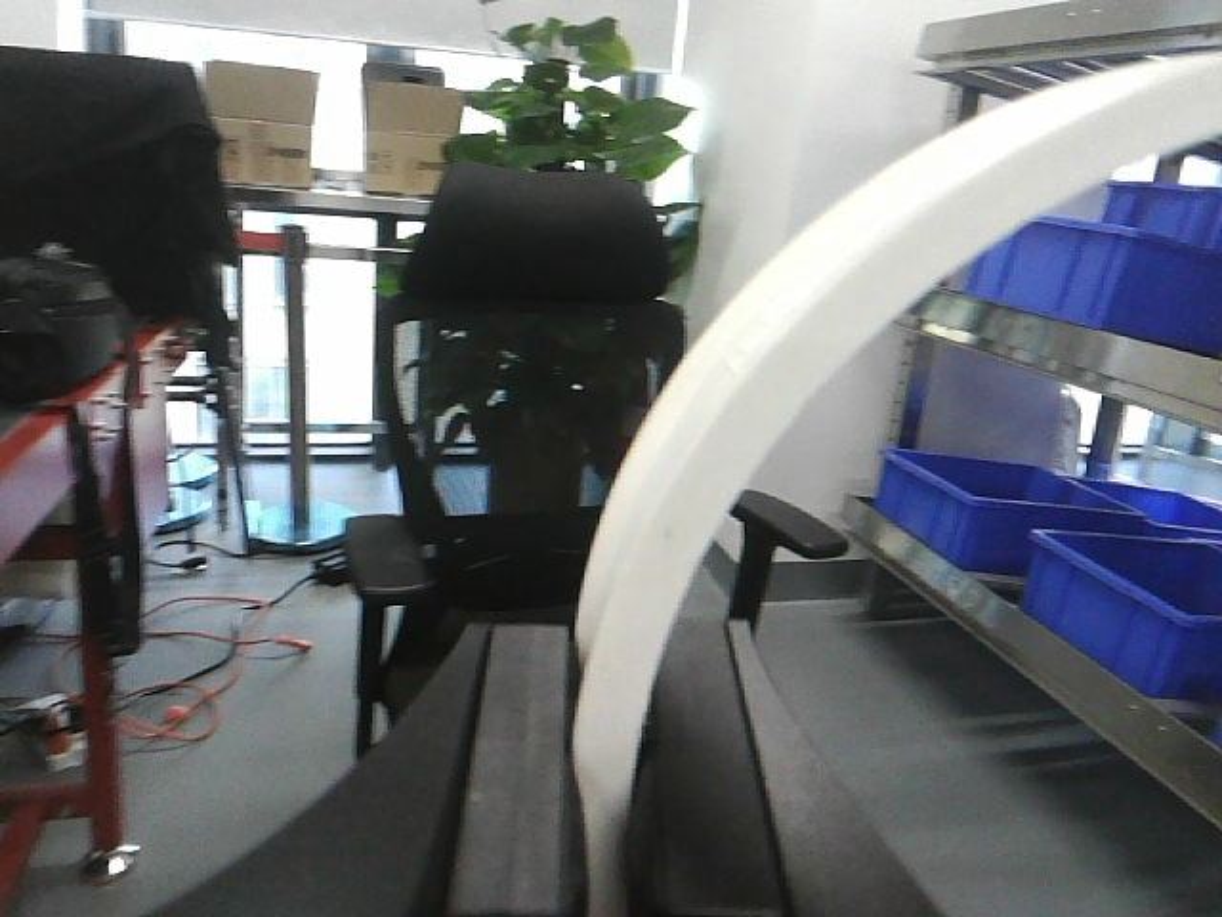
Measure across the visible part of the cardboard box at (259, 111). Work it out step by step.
Physical size: about 27.8 cm
Edges: (255, 185), (262, 66)
Size in pixels = sqrt((262 - 255)^2 + (185 - 66)^2) = 119 px
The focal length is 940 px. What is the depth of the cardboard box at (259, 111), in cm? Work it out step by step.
Distance from the camera = focal length * physical size / size in pixels = 940 * 27.8 / 119 = 219.6 cm
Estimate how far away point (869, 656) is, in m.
2.260
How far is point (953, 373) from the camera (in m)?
2.382
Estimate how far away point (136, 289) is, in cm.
163.7
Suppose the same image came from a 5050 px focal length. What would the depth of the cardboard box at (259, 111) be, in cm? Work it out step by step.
Distance from the camera = focal length * physical size / size in pixels = 5050 * 27.8 / 119 = 1179.7 cm
